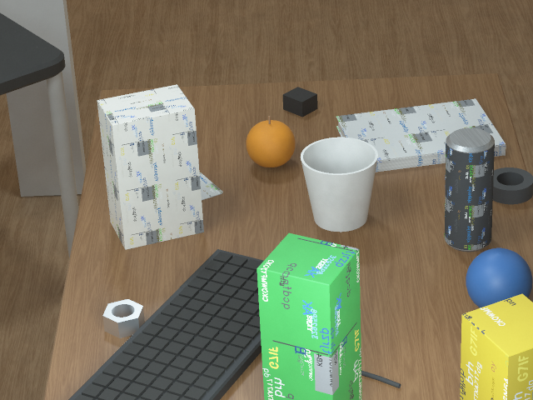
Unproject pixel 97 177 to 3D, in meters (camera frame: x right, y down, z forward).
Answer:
(-0.209, -0.027, 1.981)

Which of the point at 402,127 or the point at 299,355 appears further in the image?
the point at 402,127

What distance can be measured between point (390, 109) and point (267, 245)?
334mm

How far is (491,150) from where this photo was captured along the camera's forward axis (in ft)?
5.707

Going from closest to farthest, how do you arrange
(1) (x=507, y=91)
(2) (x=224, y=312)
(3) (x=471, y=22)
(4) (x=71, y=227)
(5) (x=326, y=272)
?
1. (5) (x=326, y=272)
2. (2) (x=224, y=312)
3. (4) (x=71, y=227)
4. (1) (x=507, y=91)
5. (3) (x=471, y=22)

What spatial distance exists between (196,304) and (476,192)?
332 millimetres

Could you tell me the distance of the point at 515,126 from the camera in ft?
11.018

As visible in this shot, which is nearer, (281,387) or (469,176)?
(281,387)

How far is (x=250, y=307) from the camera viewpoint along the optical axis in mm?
1692

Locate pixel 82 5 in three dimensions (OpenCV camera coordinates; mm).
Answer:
(-462, -487, 4007)

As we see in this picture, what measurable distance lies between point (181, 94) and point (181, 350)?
32.3 centimetres

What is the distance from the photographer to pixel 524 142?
329.8 cm

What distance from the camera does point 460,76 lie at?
2178 mm

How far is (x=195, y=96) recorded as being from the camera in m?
2.162

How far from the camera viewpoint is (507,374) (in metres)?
1.441

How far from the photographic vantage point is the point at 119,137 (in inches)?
69.32

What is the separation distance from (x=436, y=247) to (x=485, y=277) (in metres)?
0.161
